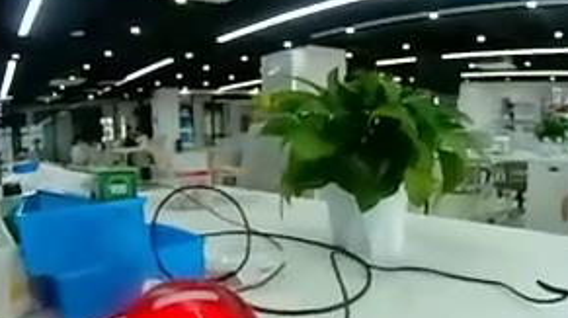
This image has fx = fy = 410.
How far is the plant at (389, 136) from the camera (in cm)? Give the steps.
Physical size ≈ 28.1 cm
Endpoints: (288, 150), (464, 126)
Apparent size = sqrt((464 - 288)^2 + (150 - 126)^2) = 178 px
Depth = focal length * physical size / apparent size = 410 * 28.1 / 178 = 64.7 cm
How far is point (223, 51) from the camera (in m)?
5.008
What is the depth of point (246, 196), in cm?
138.1
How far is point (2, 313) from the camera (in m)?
0.405
